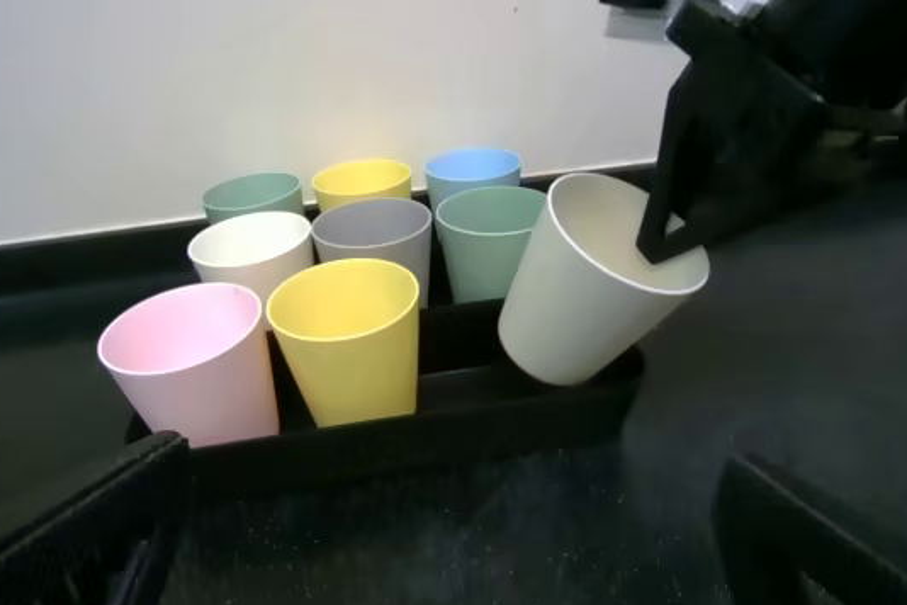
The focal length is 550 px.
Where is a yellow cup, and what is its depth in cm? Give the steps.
Location: (343, 306)
Edge pixels: (337, 260), (360, 420)
Size in the image = sqrt((360 - 337)^2 + (420 - 260)^2) = 162 px
Physical size: about 8.5 cm
Depth = focal length * physical size / size in the image = 550 * 8.5 / 162 = 28.9 cm
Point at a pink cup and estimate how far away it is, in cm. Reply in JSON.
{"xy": [182, 349], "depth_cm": 29.6}
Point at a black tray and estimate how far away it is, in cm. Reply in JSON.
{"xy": [491, 413], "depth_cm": 26.8}
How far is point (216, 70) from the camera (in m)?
0.421
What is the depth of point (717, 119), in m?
0.192
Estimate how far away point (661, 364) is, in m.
0.341
